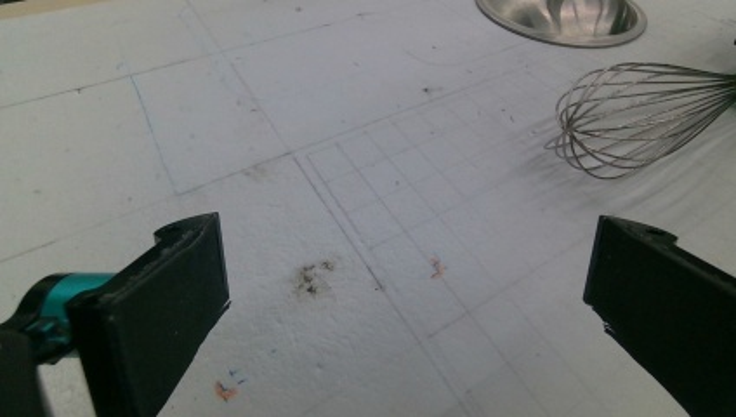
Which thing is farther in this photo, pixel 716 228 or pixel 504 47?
pixel 504 47

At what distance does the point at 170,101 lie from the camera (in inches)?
9.55

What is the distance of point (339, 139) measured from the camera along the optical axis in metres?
0.224

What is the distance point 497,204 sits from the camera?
0.647ft

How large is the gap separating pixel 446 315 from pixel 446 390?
30 millimetres

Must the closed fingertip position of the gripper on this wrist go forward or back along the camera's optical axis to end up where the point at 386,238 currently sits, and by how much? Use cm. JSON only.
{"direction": "forward", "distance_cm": 6.8}

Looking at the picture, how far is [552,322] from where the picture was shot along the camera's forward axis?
6.22 inches

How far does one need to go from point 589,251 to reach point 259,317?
0.155 metres

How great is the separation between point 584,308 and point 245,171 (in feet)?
0.586

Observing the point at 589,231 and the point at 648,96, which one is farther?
the point at 648,96

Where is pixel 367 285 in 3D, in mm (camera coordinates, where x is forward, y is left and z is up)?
(166, 1, -34)

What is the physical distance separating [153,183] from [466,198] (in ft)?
0.544

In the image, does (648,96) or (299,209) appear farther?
(648,96)

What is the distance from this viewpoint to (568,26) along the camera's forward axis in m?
0.313

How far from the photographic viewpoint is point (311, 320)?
155mm

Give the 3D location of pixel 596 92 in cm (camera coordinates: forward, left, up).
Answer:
(26.3, -16.0, 8.1)

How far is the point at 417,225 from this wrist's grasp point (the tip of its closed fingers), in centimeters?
7.5

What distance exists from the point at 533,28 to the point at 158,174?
30.4cm

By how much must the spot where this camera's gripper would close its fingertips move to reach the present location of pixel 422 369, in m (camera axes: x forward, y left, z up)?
(0.031, -0.011, -0.054)

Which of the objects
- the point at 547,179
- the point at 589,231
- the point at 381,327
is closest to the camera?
the point at 381,327

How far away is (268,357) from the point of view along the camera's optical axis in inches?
5.74

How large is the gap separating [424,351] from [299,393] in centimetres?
5.0

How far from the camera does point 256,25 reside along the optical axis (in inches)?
12.14

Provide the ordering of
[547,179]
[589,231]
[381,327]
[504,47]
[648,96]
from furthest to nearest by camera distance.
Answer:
[504,47], [648,96], [547,179], [589,231], [381,327]

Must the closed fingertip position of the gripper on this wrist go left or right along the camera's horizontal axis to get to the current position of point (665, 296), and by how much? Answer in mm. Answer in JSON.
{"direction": "right", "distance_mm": 46}

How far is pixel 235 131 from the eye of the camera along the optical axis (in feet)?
0.743

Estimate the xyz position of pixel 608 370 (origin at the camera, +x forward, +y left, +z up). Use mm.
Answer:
(146, -94, -64)
